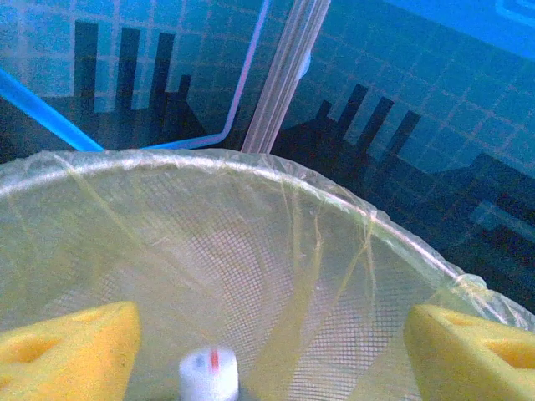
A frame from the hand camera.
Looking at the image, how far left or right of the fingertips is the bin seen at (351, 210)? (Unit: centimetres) right by 4.9
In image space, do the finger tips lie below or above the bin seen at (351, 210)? below
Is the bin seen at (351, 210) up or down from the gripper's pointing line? down
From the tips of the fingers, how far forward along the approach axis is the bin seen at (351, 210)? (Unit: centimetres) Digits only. 11.0
